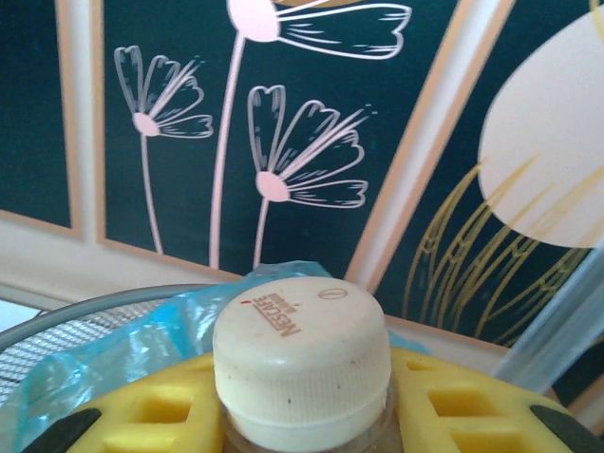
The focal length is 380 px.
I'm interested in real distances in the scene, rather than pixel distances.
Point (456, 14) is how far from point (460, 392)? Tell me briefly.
The 3D distance between point (460, 392) and point (456, 14) comes to 345 mm.

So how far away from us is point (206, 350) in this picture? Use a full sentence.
The estimated depth of point (206, 350) from the camera is 182 mm.

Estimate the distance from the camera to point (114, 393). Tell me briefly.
The distance between the lens and point (114, 393) is 69 mm.

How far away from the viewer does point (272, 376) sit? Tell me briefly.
Point (272, 376) appears at a camera distance of 62 mm.

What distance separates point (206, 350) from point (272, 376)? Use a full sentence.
Measured in 3D, the distance from point (206, 350) to point (272, 376) is 132 mm.

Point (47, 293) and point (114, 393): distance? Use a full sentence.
A string stretched from point (47, 293) to point (114, 393) would measure 558 mm.

